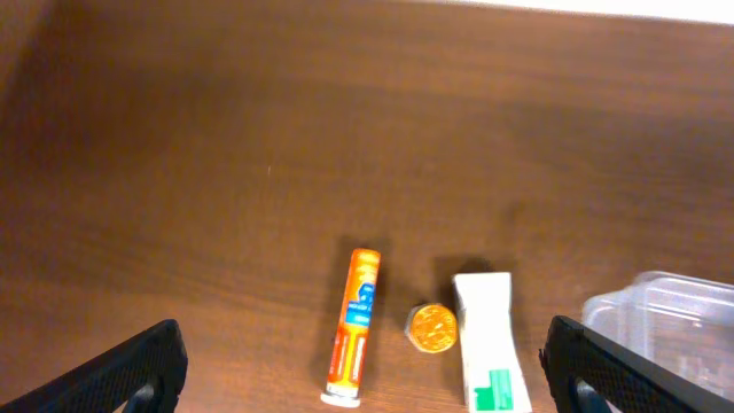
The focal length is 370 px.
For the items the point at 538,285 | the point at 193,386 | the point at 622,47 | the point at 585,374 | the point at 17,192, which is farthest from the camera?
the point at 622,47

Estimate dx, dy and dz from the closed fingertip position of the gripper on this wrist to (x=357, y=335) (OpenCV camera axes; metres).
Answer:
(-0.010, 0.081, 0.238)

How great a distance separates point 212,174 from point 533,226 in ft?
1.155

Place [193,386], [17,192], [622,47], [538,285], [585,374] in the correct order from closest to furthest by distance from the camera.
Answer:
[585,374], [193,386], [538,285], [17,192], [622,47]

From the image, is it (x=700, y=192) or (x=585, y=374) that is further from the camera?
(x=700, y=192)

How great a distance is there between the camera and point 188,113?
43.4 centimetres

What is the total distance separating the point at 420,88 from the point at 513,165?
0.141 metres

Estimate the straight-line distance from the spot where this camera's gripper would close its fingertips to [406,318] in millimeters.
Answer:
282

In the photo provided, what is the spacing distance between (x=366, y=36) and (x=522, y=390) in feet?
1.393

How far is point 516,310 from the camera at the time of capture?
1.205 feet

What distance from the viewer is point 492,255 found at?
1.260 ft

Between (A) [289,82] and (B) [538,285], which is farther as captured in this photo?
(A) [289,82]

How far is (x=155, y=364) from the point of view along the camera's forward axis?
82 millimetres

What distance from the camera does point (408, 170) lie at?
413 mm

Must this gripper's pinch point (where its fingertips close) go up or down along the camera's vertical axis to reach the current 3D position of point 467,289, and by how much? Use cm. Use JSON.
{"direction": "down", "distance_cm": 4.2}

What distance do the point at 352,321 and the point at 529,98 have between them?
1.077 ft

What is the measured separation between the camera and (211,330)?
36.0 cm

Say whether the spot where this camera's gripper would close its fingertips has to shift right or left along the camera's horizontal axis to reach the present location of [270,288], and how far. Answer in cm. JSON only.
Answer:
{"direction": "left", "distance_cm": 9.8}

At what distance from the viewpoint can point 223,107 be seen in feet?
1.432

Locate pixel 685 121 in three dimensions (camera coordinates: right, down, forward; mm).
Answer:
(371, -102, 433)

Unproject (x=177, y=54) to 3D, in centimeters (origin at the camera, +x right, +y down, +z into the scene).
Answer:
(-23.9, -19.0, 46.0)

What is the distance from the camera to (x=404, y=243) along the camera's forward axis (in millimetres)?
387

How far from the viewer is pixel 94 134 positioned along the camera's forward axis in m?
0.425

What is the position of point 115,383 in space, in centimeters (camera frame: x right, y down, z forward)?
(-4.8, 3.3, 6.9)

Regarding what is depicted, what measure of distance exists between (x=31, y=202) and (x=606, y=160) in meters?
0.636

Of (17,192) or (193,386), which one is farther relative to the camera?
(17,192)

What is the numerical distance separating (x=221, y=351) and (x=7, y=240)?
26.2 cm
